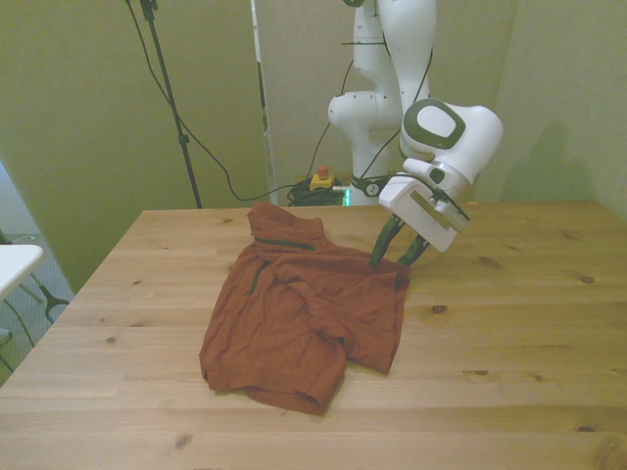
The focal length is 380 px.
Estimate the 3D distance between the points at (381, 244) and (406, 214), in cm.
6.8
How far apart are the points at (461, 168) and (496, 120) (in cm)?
10.4
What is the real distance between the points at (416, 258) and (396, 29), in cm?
43.9
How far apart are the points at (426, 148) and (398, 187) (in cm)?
11.3
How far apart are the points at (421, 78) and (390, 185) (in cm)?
29.0
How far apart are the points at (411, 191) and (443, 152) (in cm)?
9.9
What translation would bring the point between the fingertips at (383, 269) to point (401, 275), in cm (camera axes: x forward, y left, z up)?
1.2, -3.6, -1.2
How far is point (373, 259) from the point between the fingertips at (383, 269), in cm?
4.2
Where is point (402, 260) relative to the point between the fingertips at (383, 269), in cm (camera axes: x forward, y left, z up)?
2.2, -4.0, 1.5
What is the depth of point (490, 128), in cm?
67.3
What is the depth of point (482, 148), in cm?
67.4
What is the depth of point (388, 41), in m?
0.762
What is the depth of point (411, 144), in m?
0.717
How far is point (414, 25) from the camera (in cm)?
71.9
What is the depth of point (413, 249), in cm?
74.3
